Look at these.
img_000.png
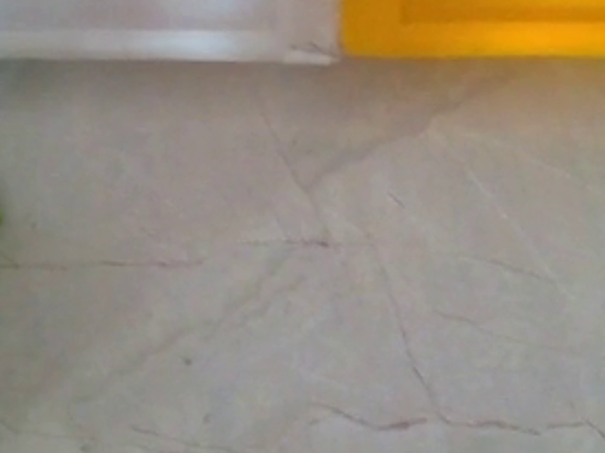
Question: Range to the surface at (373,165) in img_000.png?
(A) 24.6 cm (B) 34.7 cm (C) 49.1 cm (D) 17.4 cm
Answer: (A)

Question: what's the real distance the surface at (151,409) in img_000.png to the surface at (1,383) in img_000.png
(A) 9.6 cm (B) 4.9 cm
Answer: (B)

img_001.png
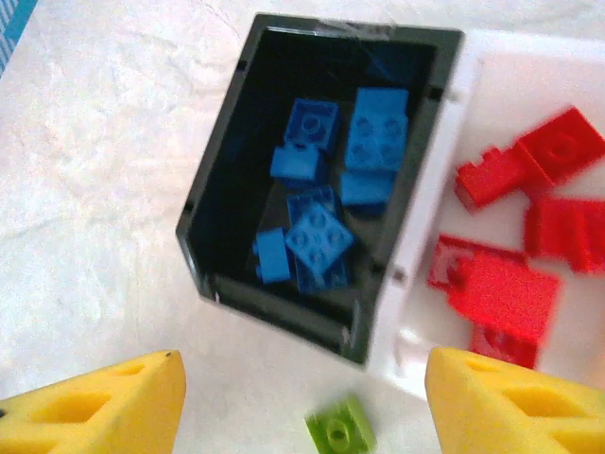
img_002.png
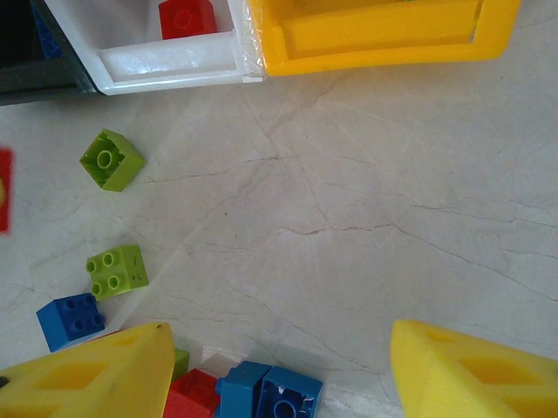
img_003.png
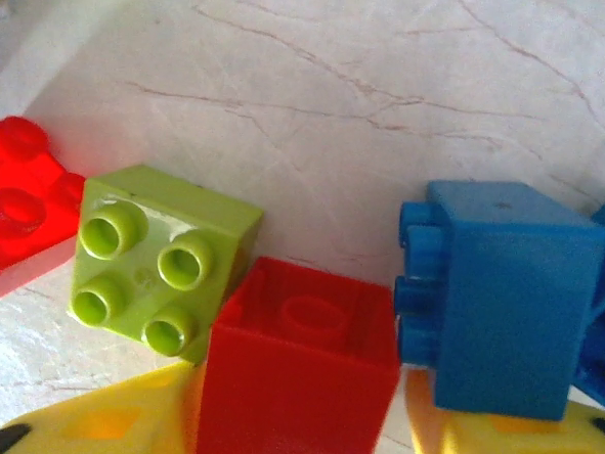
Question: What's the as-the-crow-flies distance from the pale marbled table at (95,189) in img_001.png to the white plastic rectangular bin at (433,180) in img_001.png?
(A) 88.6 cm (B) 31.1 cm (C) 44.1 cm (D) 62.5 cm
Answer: (B)

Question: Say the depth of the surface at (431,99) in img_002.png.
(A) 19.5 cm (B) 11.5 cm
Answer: (A)

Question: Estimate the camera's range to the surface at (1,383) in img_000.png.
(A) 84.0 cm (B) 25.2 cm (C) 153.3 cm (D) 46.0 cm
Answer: (B)

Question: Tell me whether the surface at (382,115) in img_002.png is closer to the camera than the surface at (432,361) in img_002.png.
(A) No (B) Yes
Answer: (A)

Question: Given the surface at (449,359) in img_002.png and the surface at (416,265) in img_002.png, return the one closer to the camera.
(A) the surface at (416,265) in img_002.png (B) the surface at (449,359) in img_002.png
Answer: (B)

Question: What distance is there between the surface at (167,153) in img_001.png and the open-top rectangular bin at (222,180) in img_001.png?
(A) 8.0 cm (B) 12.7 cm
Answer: (B)

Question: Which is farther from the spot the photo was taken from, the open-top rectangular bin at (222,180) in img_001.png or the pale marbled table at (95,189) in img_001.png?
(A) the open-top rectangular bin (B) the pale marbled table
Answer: (B)

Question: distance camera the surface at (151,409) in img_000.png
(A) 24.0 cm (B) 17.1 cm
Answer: (A)

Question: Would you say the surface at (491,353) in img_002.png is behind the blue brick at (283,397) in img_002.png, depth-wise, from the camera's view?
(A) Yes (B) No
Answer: (B)

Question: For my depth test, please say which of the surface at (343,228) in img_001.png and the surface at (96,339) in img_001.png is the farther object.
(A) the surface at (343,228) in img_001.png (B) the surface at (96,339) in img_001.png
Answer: (B)

